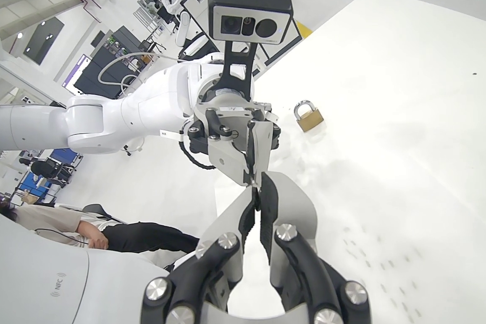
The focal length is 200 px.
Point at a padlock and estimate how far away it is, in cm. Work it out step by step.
Pixel: (312, 117)
Edge pixels: (297, 120), (316, 108)
Apparent size = sqrt((316 - 297)**2 + (120 - 108)**2) = 22 px
Physical size ~ 3.9 cm
Distance from the camera = focal length * physical size / apparent size = 200 * 3.9 / 22 = 35.5 cm
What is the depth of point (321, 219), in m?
0.31
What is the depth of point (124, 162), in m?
3.41
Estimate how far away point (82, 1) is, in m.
4.03
